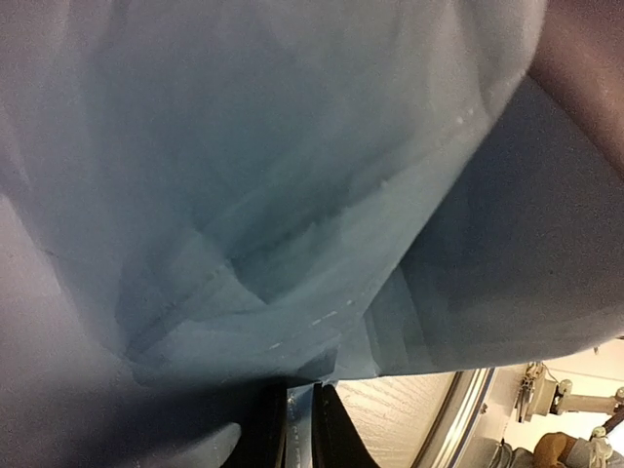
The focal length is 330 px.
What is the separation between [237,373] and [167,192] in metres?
0.06

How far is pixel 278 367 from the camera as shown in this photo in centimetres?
10.1

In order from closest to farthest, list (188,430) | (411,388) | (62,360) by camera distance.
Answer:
(62,360)
(188,430)
(411,388)

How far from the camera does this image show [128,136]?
0.07m

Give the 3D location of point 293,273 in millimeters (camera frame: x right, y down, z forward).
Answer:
(-3, 14, 102)

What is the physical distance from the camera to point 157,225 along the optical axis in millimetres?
75

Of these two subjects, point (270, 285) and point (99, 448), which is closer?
point (99, 448)

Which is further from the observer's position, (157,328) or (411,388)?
(411,388)

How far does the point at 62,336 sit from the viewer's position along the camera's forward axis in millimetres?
61

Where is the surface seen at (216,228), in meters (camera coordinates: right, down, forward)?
(-0.023, 0.000, 0.086)

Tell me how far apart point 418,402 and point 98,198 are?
0.647 ft

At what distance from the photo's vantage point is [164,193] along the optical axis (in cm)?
7.5

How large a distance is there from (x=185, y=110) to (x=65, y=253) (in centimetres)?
4.4

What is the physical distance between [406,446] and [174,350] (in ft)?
0.58

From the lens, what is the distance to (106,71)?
0.199ft

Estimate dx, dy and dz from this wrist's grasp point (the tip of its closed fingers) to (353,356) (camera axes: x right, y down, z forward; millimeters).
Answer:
(19, -1, 29)

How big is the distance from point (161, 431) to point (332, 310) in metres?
0.07

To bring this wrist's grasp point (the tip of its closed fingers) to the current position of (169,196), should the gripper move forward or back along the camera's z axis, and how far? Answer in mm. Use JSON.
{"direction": "back", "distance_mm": 18}

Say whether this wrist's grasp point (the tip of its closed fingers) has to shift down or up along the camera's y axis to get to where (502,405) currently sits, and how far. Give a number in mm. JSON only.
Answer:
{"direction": "down", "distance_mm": 237}

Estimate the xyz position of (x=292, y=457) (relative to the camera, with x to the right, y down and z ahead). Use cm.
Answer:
(-0.4, 8.0, 9.7)

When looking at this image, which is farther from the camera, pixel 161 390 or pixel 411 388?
pixel 411 388

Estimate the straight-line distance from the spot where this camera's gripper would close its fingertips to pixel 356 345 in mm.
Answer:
37

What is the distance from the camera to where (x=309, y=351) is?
109mm

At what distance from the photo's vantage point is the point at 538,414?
0.67 metres

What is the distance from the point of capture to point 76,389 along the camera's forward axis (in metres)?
0.06

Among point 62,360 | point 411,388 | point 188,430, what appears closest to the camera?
point 62,360
